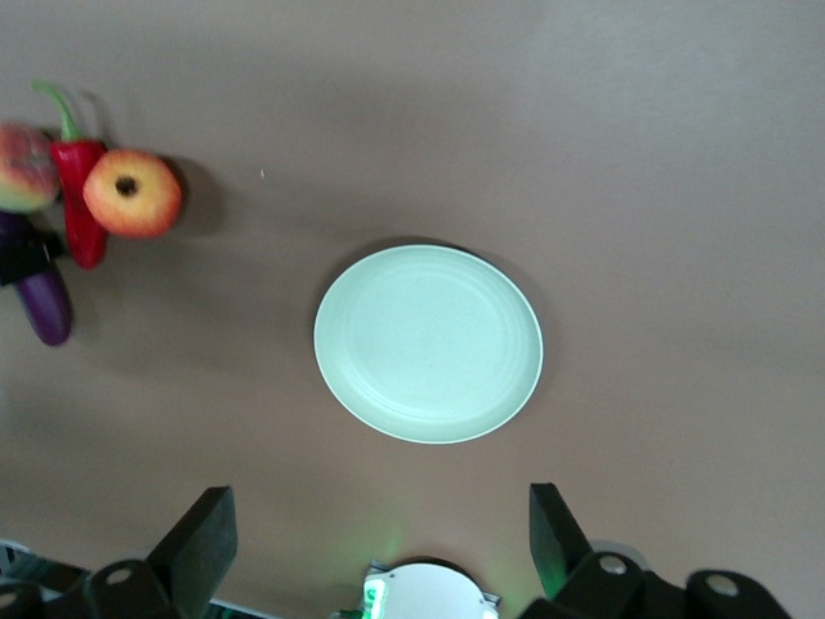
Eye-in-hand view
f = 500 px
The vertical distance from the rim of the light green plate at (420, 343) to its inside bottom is 1.9 cm.
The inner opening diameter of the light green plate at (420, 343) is 21.0 cm.
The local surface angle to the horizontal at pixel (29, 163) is 67°.
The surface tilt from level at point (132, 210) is 25°.
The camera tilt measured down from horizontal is 62°.
